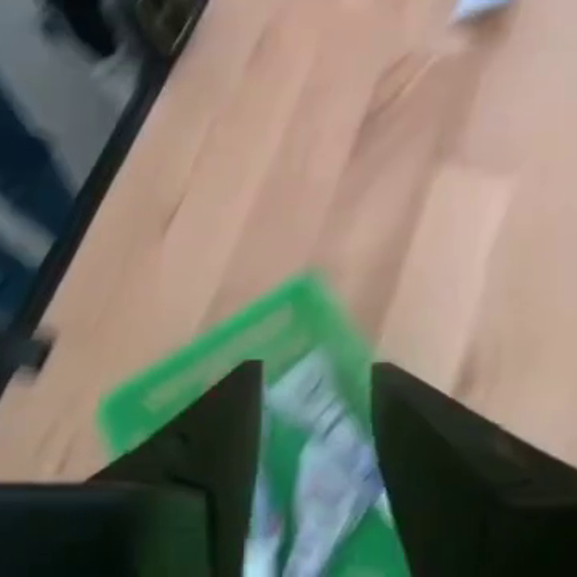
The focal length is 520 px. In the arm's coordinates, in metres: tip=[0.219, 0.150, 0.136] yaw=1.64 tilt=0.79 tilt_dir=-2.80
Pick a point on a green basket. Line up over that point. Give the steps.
Green basket: pixel (294, 321)
Spot straight below the gripper: (384, 449)
Gap right in the picture ≈ -0.035 m
Gap up in the picture ≈ 0.056 m
Picture right, in the arm's axes = (cos(yaw), sin(yaw)) = (cos(1.64), sin(1.64)) = (-0.069, 0.998)
Picture up, in the arm's axes = (-sin(yaw), cos(yaw)) = (-0.998, -0.069)
Move = gap right · picture right + gap up · picture up = -0.035 · (-0.069, 0.998) + 0.056 · (-0.998, -0.069) = (-0.053, -0.039) m
Goal = tip + move = (0.219, 0.150) + (-0.053, -0.039) = (0.166, 0.111) m
Length of the move = √((-0.053)² + (-0.039)²) = 0.066 m
Lined up already (within 0.02 m)? 0.066 ≥ 0.02, so no
